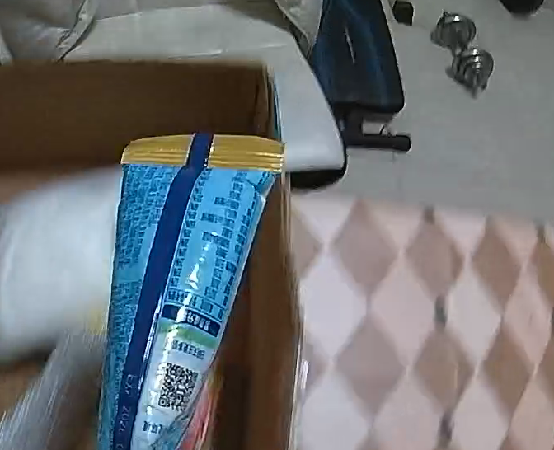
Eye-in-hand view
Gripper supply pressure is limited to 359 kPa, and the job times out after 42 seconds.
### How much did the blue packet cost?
Can't tell from the photo.

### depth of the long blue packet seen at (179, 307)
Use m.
0.102 m

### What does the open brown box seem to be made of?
It seems to be made of cardboard.

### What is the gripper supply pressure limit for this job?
The gripper supply pressure limit is 359 kPa.

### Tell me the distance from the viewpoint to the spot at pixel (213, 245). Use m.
0.106 m

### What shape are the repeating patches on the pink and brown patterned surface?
Diamonds.

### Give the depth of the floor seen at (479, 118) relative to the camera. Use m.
1.478 m

